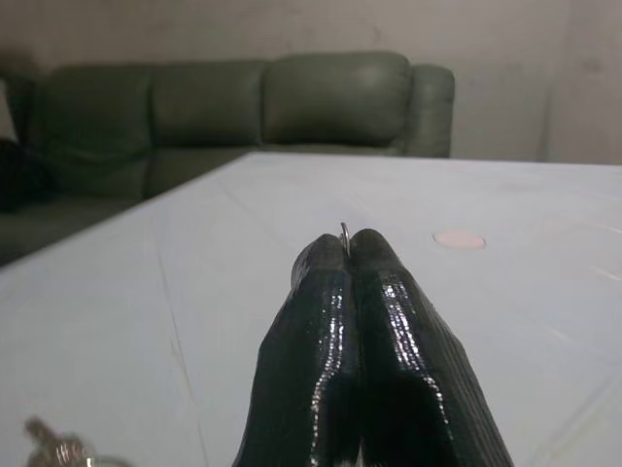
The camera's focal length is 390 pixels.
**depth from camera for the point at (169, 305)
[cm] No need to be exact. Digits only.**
27

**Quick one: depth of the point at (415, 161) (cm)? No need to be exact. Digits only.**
75

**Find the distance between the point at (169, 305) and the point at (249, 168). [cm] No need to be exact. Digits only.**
44

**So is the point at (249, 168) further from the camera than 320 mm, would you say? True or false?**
true

